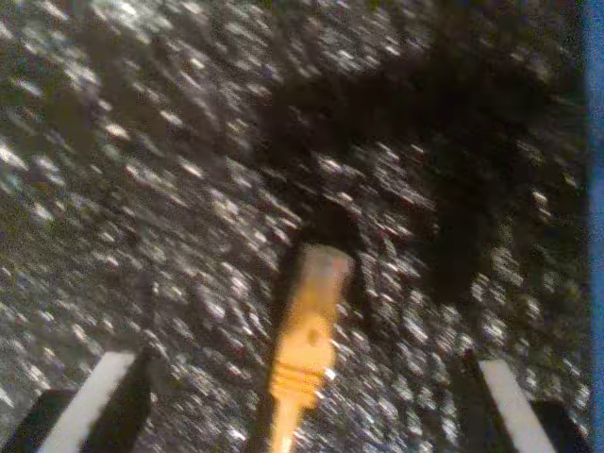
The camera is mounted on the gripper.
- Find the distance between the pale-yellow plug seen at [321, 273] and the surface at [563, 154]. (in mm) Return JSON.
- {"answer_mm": 65}
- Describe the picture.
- A blurry close-up shows a yellow-orange cable connector on a shiny, dark speckled surface, with the gripper's two fingertips at the lower edges.
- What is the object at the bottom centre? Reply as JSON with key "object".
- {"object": "cable connector"}
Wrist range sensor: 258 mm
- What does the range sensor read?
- 258 mm
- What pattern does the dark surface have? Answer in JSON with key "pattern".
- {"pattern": "speckled"}
